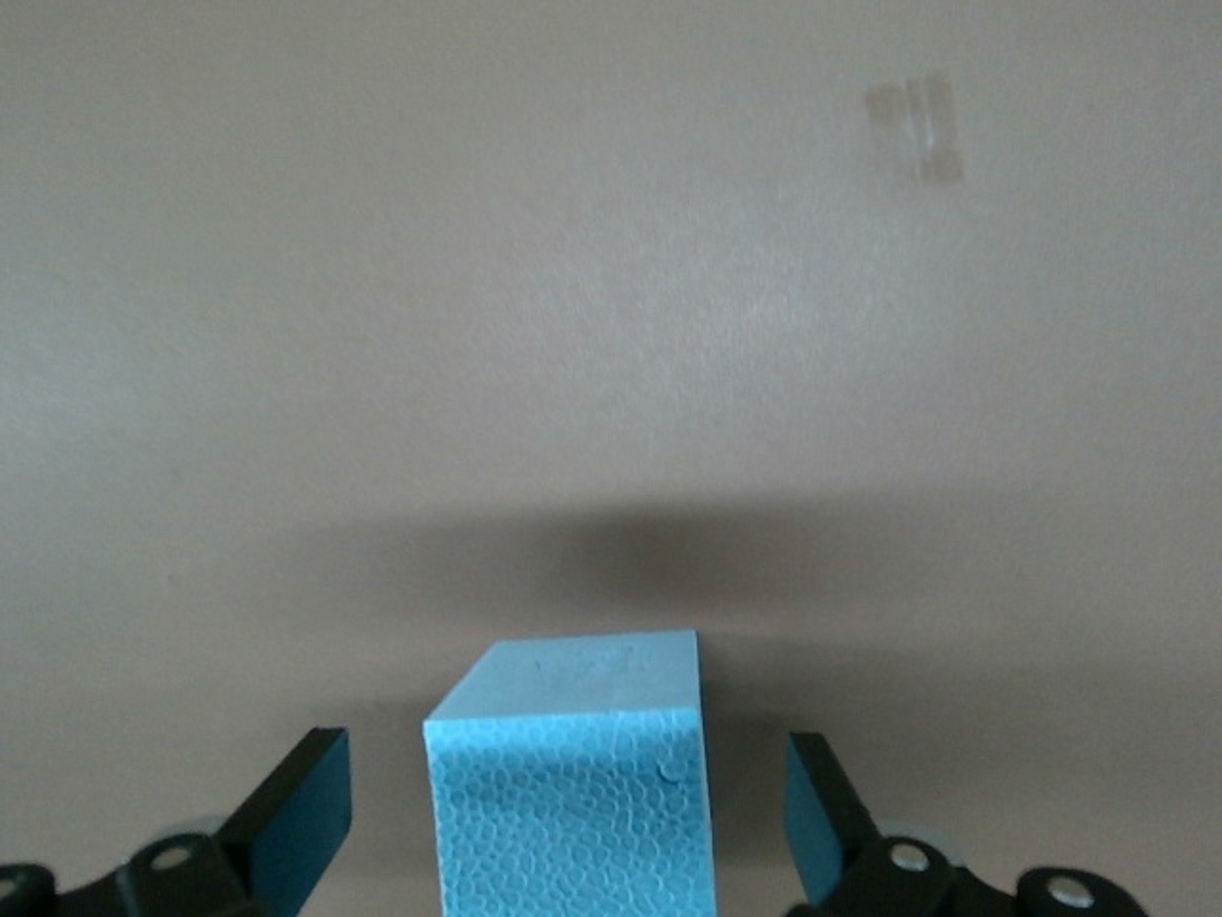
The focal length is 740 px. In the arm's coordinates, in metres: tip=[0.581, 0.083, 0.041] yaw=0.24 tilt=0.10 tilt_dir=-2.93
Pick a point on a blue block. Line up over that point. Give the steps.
Blue block: at (573, 795)
Where the gripper would land: (570, 746)
Error right in the picture ≈ 0.004 m
Error up in the picture ≈ -0.002 m
Picture right, in the arm's axes = (cos(yaw), sin(yaw)) = (cos(0.24), sin(0.24)) = (0.971, 0.238)
Picture up, in the arm's axes = (-sin(yaw), cos(yaw)) = (-0.238, 0.971)
Move = error right × picture right + error up × picture up = 0.004 × (0.971, 0.238) + (-0.002) × (-0.238, 0.971) = (0.004, -0.001) m
New position = tip + move = (0.581, 0.083) + (0.004, -0.001) = (0.585, 0.082) m
Distance to move = √(0.004² + (-0.001)²) = 0.004 m
Lined up to begin with (within 0.02 m)? 0.004 < 0.02, so yes
